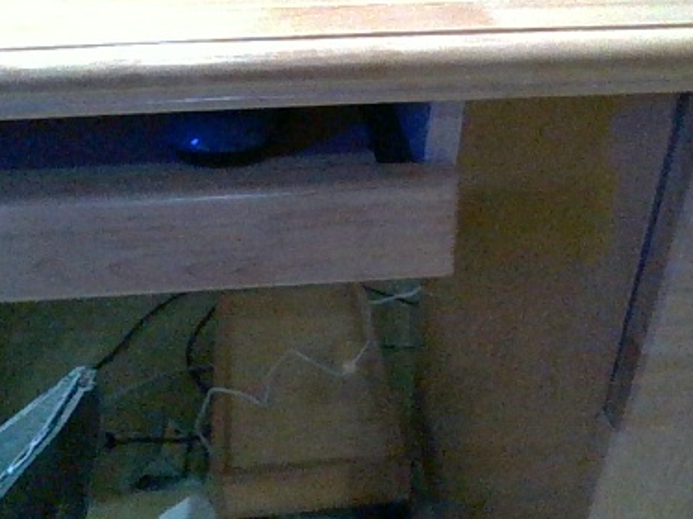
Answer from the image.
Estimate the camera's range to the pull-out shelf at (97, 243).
around 11 in
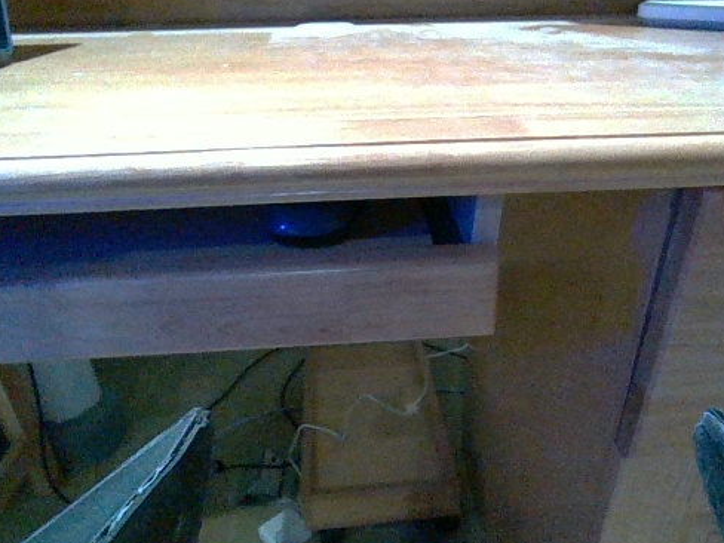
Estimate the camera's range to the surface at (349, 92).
around 15 in
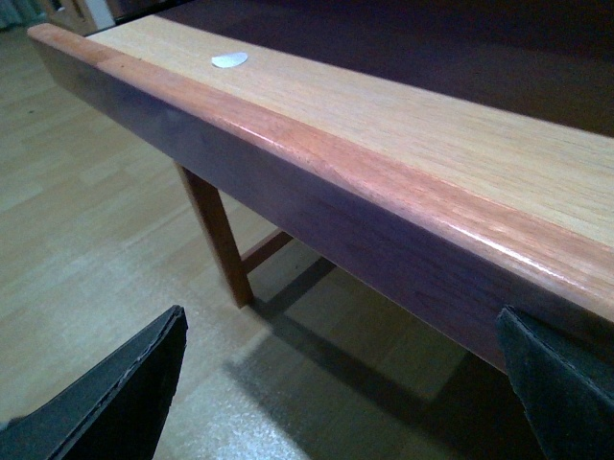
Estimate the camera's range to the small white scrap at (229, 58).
around 10 in
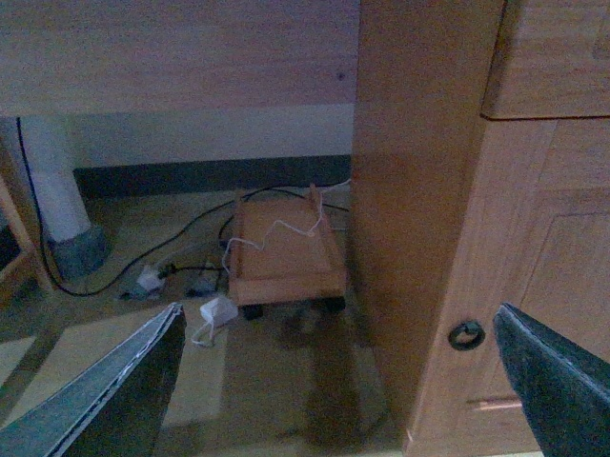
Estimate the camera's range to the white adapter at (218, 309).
around 33 in
